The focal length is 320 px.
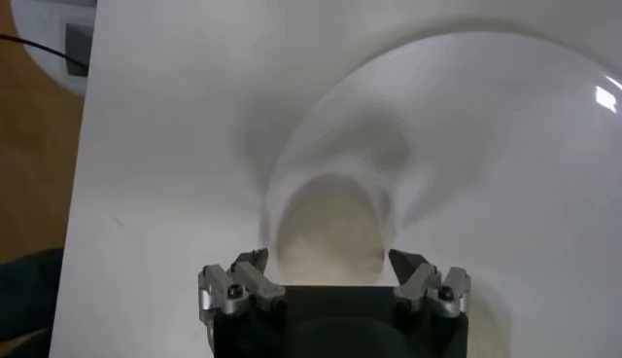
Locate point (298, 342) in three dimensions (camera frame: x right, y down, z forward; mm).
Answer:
(-6, 62, 125)

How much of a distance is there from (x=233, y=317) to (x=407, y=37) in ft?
0.77

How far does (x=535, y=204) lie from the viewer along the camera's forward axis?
250mm

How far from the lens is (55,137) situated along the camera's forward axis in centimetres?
106.8

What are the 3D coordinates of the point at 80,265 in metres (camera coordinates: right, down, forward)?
(-0.201, 0.070, 0.273)

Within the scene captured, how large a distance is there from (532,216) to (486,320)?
9.0 centimetres

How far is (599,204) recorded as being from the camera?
246 mm

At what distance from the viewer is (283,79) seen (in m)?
0.26

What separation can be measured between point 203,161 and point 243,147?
35mm

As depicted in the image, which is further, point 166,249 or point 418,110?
point 166,249

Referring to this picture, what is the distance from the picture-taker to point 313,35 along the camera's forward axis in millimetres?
258

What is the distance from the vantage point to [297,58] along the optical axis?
26.0cm

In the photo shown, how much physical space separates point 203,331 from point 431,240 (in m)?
0.20

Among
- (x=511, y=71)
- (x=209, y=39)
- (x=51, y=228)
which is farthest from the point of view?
(x=51, y=228)

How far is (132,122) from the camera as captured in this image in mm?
269

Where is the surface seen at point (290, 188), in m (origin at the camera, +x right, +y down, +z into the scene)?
(-0.018, 0.004, 0.242)

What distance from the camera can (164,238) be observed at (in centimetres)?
27.0

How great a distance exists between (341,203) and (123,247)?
188 millimetres

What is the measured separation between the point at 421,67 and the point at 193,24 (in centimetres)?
18.5

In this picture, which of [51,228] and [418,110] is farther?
[51,228]

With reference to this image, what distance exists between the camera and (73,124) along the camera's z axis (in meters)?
1.06

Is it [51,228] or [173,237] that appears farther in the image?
[51,228]

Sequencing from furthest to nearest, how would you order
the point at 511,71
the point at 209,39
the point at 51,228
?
1. the point at 51,228
2. the point at 209,39
3. the point at 511,71
